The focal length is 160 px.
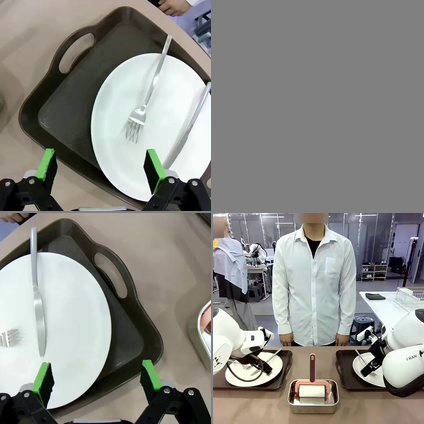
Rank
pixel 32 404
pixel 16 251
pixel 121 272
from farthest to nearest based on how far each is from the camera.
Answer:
pixel 16 251, pixel 121 272, pixel 32 404

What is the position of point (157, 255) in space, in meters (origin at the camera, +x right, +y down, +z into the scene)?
(0.092, -0.109, 0.252)

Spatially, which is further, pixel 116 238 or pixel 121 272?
pixel 116 238

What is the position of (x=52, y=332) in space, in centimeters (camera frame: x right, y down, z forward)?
(-8.1, 2.2, 23.2)

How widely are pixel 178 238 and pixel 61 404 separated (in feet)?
1.142

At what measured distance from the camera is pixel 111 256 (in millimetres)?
221

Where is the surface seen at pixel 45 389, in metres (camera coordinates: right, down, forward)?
(-0.046, 0.055, 0.110)

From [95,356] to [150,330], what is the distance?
84mm

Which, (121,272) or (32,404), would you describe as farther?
(121,272)

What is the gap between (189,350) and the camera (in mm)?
231

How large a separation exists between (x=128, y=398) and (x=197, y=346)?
0.441ft

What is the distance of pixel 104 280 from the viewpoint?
251mm

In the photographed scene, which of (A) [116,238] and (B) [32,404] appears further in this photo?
(A) [116,238]

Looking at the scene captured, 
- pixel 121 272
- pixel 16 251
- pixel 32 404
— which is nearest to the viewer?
pixel 32 404

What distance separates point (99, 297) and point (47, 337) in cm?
9.9

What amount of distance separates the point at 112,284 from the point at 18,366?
205 millimetres

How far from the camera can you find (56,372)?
0.223 metres

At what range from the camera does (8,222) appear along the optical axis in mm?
1241

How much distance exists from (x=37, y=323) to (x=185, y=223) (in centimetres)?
34.4

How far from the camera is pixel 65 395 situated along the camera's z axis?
21.1 cm

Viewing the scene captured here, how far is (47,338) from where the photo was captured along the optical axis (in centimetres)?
23.3

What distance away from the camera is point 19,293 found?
240 millimetres

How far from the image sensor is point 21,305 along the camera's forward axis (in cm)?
23.9
